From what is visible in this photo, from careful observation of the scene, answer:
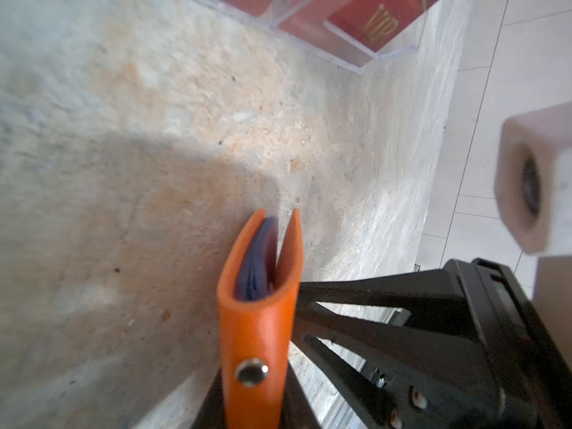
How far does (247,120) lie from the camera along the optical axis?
0.095 meters

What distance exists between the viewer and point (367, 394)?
0.393 feet

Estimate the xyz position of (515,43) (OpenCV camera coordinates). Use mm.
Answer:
(423, -298, 535)

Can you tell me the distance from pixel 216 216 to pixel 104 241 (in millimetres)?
38

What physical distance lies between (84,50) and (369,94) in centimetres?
18.4

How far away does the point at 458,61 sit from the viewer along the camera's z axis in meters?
0.510

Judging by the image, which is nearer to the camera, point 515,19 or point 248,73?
point 248,73

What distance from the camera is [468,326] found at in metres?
0.105

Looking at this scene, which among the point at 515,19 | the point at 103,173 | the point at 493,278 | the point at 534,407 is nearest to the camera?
the point at 103,173

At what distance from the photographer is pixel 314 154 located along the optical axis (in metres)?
0.142

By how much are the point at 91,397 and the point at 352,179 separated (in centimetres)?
18.7

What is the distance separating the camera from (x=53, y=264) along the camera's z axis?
0.164ft

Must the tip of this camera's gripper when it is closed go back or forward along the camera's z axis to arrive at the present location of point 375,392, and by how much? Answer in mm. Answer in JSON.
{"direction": "forward", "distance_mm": 32}

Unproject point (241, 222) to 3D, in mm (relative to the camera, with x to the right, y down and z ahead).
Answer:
(-20, 4, 102)

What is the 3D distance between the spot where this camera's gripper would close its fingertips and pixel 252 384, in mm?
41

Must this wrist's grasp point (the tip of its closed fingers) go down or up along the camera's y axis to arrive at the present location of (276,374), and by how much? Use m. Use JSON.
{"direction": "up", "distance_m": 0.019}

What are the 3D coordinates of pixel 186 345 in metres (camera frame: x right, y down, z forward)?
(-0.039, 0.048, 0.087)

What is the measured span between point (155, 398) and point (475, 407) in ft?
0.358

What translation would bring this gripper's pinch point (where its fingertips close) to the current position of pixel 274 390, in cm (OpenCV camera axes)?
(1.1, -1.5, -3.3)

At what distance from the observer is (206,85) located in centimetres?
7.7

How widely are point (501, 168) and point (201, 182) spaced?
102 millimetres

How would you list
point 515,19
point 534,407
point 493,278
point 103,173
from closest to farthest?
1. point 103,173
2. point 534,407
3. point 493,278
4. point 515,19

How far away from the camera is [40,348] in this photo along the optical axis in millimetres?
50

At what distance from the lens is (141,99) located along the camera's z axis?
6.2cm

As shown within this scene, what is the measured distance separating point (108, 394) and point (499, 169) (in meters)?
0.146

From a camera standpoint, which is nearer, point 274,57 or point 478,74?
point 274,57

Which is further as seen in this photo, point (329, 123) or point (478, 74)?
point (478, 74)
